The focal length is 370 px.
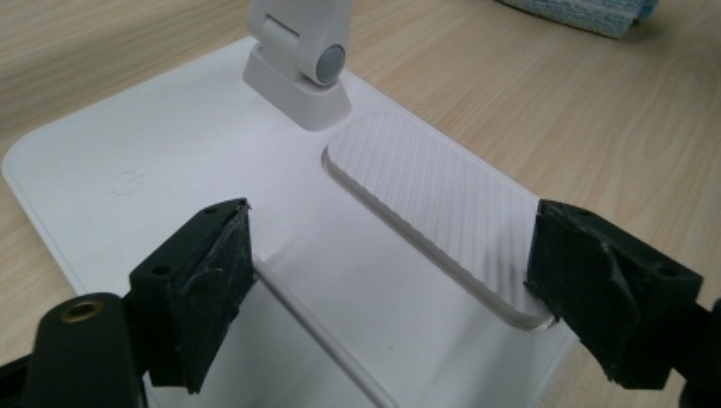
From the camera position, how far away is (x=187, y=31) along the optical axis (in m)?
0.196

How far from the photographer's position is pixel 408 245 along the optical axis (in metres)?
0.125

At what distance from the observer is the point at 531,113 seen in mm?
183

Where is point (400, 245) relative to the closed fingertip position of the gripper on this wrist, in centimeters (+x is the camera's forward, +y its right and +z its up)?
(1.1, 0.4, -0.6)

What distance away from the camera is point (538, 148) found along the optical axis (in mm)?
168

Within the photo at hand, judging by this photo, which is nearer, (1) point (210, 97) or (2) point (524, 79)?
(1) point (210, 97)

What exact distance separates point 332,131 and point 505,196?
7.0cm

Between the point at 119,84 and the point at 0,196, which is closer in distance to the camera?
the point at 0,196

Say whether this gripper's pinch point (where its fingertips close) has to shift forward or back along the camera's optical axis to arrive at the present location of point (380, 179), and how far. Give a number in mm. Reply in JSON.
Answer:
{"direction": "forward", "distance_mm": 19}

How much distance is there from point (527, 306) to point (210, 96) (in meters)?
0.143

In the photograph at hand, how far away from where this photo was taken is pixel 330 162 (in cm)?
13.6

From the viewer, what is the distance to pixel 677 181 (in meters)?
0.164

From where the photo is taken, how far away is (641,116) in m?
0.190

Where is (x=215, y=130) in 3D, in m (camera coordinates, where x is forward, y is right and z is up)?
(0.145, -0.057, 0.029)

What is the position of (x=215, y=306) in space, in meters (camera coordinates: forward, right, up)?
(0.074, -0.029, -0.021)

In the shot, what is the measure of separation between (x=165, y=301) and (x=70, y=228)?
8.6 centimetres

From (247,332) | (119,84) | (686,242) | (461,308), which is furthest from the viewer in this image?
(119,84)

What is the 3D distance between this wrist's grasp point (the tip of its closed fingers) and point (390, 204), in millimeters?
15

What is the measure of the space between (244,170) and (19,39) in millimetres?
146

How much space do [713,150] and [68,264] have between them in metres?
0.272

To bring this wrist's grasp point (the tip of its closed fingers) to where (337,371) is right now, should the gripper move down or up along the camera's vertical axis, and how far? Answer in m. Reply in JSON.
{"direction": "down", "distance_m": 0.038}

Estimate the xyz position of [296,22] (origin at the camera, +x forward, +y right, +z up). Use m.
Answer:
(0.122, -0.021, 0.060)

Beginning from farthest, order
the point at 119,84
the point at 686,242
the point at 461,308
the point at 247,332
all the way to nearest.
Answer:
the point at 119,84, the point at 686,242, the point at 461,308, the point at 247,332

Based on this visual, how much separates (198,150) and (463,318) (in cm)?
11.1

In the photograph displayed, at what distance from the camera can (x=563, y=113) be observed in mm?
186

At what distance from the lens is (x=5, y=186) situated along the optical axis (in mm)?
129
